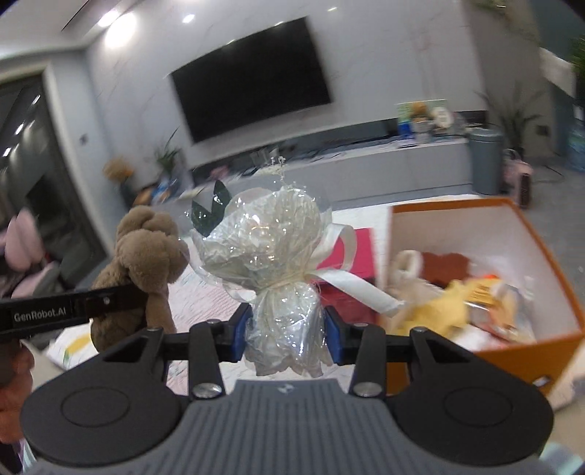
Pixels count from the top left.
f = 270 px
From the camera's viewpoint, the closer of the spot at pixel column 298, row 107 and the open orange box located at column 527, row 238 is the open orange box located at column 527, row 238.
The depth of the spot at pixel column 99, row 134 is 228 cm.
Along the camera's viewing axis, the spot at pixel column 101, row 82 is 200 cm out.
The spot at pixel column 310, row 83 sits 169 cm from the camera.
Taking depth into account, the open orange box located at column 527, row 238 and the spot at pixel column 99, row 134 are 337 cm apart.
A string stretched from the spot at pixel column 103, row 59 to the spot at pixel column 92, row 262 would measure 222 cm.
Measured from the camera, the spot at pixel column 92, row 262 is 242 cm away.
